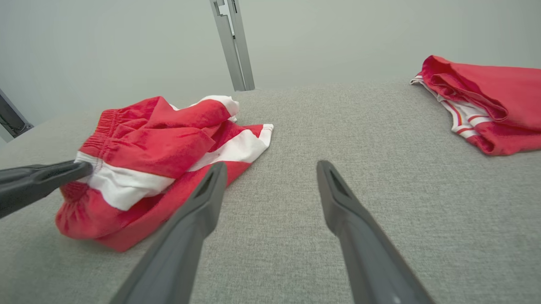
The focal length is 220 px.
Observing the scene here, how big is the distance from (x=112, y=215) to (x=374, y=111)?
0.301m

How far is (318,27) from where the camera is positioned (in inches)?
24.72

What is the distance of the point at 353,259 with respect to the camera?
6.8cm

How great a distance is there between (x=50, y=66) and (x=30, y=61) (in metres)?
0.084

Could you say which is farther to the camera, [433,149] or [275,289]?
[433,149]

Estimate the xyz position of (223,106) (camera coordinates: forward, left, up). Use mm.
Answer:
(232, 49, 47)

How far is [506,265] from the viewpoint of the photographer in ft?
0.467

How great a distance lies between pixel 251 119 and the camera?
31.8cm

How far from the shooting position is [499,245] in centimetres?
15.2

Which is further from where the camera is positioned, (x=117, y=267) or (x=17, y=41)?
(x=17, y=41)

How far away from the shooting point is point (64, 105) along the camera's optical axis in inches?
34.79

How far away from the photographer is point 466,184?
7.48 inches

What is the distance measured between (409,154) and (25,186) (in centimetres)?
30.7

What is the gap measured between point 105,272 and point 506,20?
95.8 cm

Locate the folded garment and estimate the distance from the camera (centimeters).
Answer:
(495, 101), 21.6 centimeters

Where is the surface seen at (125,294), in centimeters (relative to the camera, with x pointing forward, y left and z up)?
(5.1, 3.4, -3.4)

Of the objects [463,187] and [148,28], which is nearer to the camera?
[463,187]

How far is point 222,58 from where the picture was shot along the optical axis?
71.1cm
